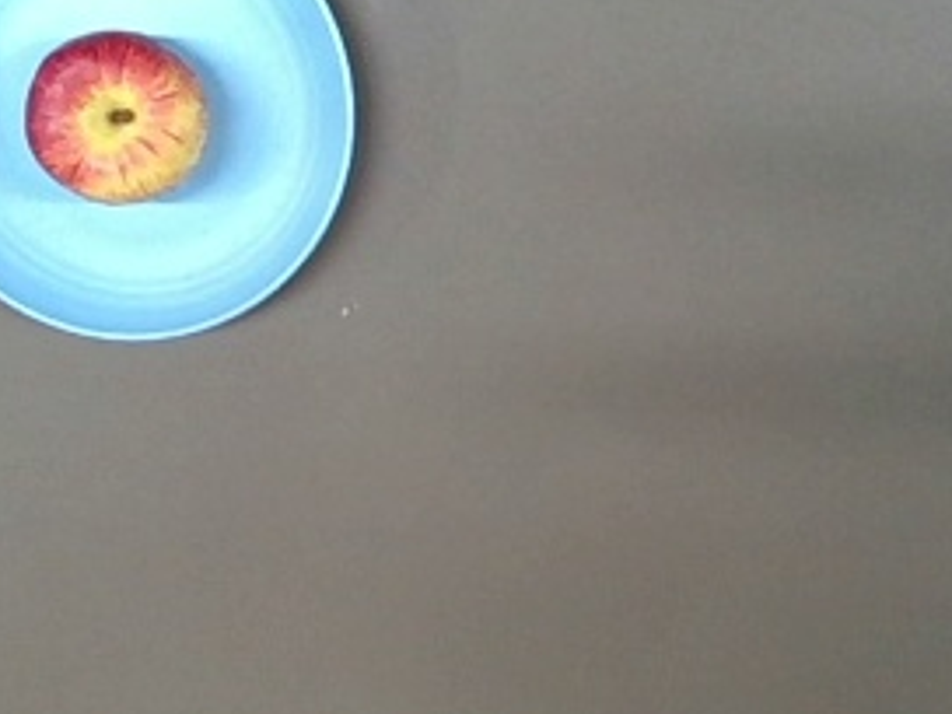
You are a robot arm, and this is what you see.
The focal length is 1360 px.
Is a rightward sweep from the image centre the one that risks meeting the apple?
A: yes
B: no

B

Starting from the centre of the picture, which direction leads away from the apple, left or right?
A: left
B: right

B

